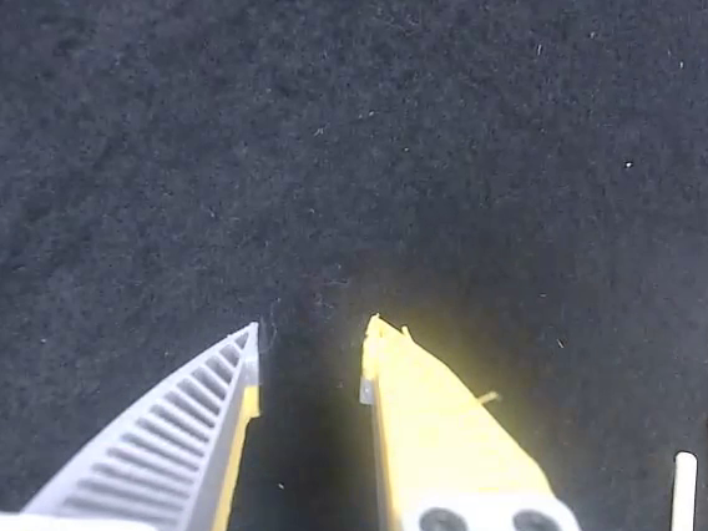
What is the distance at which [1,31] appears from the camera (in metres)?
0.122

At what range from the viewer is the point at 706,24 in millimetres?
191

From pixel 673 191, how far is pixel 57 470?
0.192m

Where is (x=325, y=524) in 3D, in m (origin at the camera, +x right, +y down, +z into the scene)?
(-0.007, 0.067, 0.147)

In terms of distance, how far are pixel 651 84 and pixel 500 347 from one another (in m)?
0.097

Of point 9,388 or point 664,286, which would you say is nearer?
point 9,388

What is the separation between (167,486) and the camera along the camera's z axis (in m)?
0.082

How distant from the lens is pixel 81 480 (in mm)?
82

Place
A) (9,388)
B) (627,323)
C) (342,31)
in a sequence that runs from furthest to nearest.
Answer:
(627,323) → (342,31) → (9,388)

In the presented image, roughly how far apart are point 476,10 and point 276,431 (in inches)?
5.03

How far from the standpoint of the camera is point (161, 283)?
13.3 centimetres

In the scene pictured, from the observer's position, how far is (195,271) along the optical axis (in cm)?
13.6

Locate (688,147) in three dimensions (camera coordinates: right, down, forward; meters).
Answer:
(0.108, -0.038, 0.189)

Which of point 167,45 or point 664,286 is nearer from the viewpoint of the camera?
point 167,45

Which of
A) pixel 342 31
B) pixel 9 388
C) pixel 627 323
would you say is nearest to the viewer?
pixel 9 388

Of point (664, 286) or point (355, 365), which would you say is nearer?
point (355, 365)

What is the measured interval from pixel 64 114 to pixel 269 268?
5.9 cm

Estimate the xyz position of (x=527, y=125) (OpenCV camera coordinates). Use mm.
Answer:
(51, -41, 168)

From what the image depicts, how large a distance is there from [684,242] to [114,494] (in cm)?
18.1

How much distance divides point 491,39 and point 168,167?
9.8 centimetres

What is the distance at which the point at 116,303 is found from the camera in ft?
0.427

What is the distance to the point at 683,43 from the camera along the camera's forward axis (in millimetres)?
188

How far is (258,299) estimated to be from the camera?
0.141 metres
